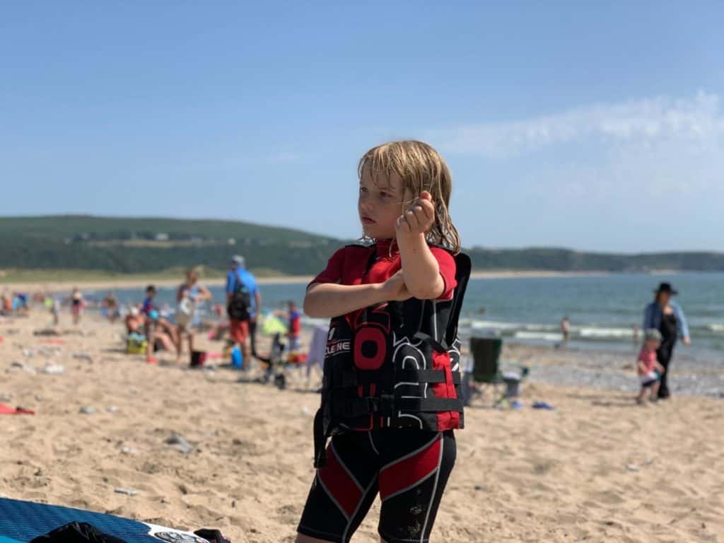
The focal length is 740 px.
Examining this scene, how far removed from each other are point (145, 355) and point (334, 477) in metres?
12.4

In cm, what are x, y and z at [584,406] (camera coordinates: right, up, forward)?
(315, -191, 1043)

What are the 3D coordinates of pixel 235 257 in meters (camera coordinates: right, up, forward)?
(-1.90, 0.21, 11.09)

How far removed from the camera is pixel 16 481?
13.5ft

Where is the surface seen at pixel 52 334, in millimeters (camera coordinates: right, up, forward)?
(-7863, -1591, 18719)

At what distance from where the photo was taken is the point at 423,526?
6.57 feet

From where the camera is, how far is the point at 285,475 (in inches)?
195

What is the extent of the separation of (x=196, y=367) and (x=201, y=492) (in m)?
7.80

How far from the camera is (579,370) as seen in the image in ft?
57.0

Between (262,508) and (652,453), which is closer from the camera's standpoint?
(262,508)

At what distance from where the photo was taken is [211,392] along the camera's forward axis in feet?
29.5

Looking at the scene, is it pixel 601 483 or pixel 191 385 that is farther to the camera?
pixel 191 385

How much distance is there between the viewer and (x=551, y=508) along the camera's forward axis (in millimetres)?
4613

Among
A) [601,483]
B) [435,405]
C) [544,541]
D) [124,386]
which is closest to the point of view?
[435,405]

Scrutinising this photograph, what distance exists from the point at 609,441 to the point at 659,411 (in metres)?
3.07

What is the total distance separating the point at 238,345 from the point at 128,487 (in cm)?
835

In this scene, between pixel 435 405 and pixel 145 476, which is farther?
pixel 145 476

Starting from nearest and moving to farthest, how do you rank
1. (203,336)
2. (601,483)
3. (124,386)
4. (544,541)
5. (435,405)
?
(435,405) → (544,541) → (601,483) → (124,386) → (203,336)

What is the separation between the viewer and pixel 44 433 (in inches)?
211

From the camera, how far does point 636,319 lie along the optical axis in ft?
140

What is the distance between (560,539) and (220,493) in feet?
6.39

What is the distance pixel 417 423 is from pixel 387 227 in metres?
0.54

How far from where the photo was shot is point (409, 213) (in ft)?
5.69
